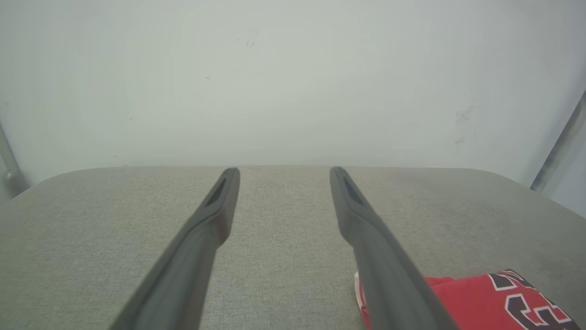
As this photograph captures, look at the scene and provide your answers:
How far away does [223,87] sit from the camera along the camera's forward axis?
61.1 cm

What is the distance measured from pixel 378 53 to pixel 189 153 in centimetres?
61.4

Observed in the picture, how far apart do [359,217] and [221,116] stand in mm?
630

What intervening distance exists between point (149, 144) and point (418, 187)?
69.6 centimetres

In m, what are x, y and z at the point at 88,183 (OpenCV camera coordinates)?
(-0.362, 0.034, 0.398)

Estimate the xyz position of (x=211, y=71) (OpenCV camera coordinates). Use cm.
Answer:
(-21.3, -24.2, 59.0)

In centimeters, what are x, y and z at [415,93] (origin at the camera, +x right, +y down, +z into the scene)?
(38.3, -22.5, 70.9)

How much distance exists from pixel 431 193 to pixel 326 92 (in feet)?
1.256

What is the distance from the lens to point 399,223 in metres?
0.355

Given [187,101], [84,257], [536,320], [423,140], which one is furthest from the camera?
[423,140]

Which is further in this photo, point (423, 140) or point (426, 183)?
point (423, 140)

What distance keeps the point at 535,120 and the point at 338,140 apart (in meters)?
0.804

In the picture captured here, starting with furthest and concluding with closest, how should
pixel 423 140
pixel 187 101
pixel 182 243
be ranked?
pixel 423 140 → pixel 187 101 → pixel 182 243

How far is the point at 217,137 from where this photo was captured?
667mm

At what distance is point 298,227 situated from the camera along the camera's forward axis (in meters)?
0.327

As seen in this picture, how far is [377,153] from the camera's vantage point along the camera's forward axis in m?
0.779

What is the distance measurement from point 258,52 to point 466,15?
2.009 feet

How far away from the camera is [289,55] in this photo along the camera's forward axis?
0.603 meters

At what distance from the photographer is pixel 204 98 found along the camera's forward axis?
616 mm

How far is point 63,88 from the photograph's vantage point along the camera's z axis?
0.550m

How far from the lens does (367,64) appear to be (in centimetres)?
64.7

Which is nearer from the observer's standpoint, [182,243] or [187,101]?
[182,243]
